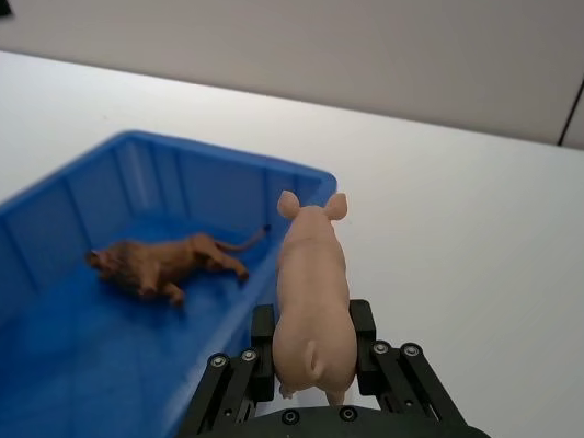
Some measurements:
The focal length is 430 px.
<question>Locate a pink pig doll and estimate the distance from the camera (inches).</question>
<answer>(312, 296), 6.3 inches</answer>
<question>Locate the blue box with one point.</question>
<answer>(213, 151)</answer>
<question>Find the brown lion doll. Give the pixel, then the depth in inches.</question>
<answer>(164, 261), 11.4 inches</answer>
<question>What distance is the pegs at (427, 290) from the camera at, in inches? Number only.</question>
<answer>Pegs not found</answer>
